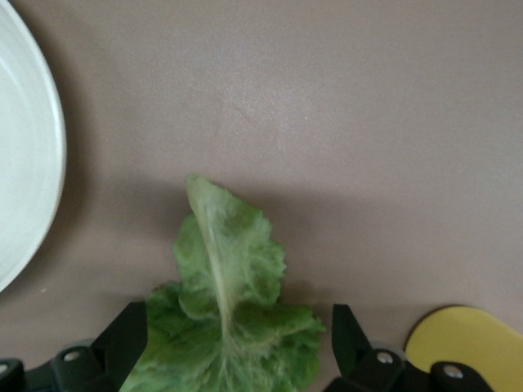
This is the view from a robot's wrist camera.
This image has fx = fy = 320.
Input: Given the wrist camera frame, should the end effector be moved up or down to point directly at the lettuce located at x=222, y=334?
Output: down
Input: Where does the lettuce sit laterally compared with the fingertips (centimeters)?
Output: left by 1.1 cm
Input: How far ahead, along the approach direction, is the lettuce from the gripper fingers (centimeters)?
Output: 0.6 cm
